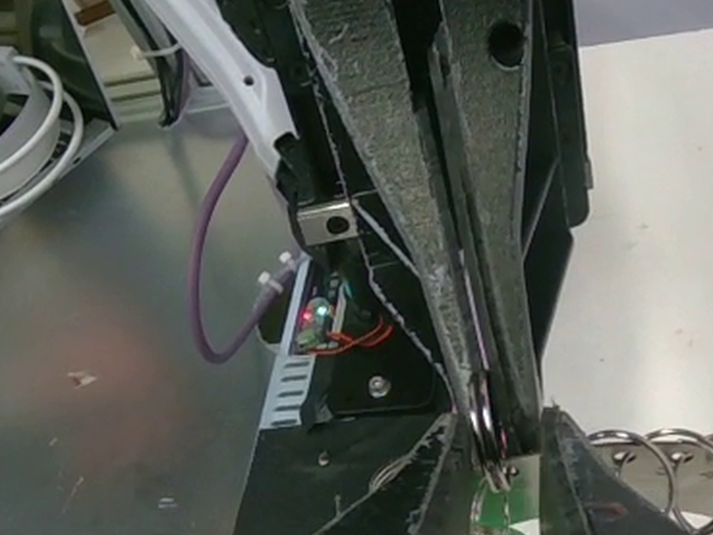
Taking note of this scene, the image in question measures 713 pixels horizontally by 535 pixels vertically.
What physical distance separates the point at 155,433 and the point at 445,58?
1.471 ft

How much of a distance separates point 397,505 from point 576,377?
408 mm

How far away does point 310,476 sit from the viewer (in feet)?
1.649

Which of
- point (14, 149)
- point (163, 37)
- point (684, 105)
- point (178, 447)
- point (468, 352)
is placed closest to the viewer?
point (468, 352)

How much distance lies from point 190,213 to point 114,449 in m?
0.218

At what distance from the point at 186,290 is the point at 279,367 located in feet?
0.401

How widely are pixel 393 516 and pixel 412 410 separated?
41.9 centimetres

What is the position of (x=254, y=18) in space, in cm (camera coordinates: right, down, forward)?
(-3.7, -9.4, 33.7)

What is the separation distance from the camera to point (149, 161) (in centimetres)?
78.7

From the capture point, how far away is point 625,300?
1.667 ft

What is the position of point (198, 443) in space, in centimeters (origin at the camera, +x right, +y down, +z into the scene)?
(-9.8, 11.3, 55.1)

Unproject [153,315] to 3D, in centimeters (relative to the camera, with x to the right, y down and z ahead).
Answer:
(-14.4, 3.7, 64.7)

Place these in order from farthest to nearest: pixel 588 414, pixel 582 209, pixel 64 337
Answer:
pixel 64 337 → pixel 588 414 → pixel 582 209

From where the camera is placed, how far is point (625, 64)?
2.171 ft

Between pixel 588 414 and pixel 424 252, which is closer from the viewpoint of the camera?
pixel 424 252

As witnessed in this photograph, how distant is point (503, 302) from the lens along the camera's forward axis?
0.166m

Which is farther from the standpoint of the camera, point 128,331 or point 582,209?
point 128,331

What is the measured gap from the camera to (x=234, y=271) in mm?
651

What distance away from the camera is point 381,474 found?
485 millimetres

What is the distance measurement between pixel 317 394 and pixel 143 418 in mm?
125

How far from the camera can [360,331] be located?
0.558m

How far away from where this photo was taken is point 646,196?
1.843 ft

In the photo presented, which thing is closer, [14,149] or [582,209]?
[582,209]
